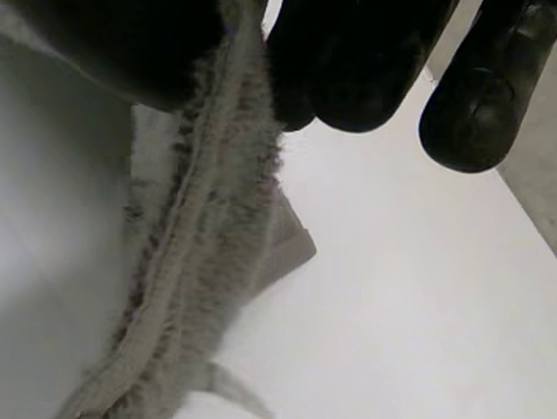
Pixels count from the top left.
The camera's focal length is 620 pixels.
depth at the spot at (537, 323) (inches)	25
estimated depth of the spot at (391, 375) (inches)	19
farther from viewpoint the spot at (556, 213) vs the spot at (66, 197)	spot at (556, 213)
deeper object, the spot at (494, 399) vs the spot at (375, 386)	spot at (494, 399)
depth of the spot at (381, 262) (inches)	21
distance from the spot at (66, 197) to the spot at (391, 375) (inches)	11
